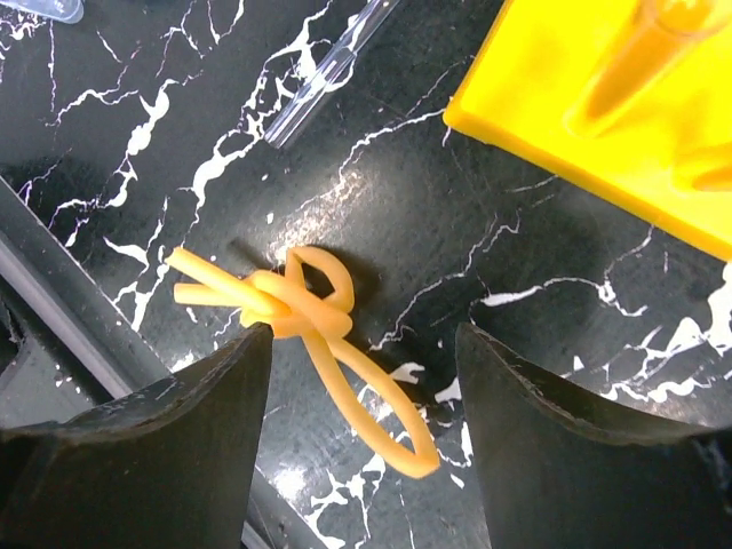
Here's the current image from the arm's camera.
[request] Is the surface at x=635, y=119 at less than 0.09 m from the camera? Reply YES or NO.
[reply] NO
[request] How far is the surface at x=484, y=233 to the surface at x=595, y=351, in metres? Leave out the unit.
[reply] 0.054
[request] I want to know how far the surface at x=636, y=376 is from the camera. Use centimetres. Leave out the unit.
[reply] 14.6
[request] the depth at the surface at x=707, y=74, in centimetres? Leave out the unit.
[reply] 11.7
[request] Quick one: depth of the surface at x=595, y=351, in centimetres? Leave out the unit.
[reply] 14.8
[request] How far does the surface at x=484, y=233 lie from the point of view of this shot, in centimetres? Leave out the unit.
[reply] 15.1
